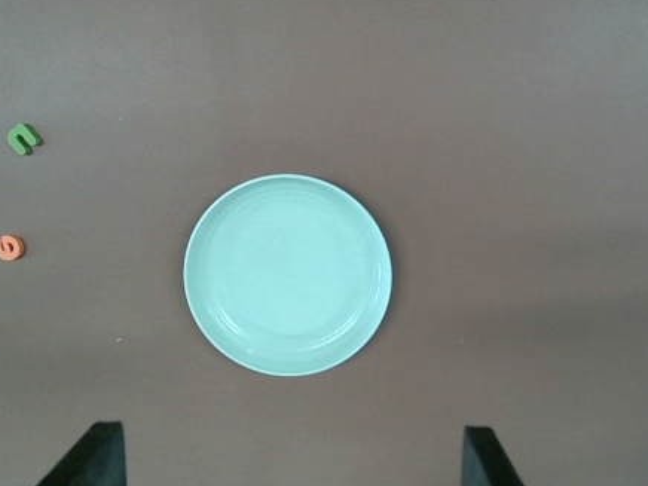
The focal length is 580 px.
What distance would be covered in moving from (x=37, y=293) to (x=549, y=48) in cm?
55.4

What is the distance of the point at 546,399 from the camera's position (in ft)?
1.932

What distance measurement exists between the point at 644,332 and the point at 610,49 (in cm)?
28.0

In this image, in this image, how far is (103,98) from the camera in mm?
546

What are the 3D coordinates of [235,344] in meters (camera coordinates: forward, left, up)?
(0.578, 0.088, -0.100)

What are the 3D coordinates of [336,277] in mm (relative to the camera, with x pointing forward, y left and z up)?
(566, -13, -33)

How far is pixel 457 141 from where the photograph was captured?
1.775ft

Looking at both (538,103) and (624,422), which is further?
(624,422)

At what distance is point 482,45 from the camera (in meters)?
0.522

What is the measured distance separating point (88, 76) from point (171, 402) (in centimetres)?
33.6

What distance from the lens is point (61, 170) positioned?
0.562 m

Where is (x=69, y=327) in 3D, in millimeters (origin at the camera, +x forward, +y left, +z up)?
(595, 261, -87)

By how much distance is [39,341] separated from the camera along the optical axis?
59.9cm

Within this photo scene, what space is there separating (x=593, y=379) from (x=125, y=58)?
1.837ft

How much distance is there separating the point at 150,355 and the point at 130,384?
4.0 centimetres

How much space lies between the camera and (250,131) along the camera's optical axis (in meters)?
0.547

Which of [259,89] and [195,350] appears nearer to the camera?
[259,89]

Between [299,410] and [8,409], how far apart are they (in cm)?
31.0

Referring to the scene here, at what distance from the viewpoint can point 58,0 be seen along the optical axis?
20.87 inches

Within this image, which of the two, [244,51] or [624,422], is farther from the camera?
[624,422]

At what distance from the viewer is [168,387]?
60.4 cm
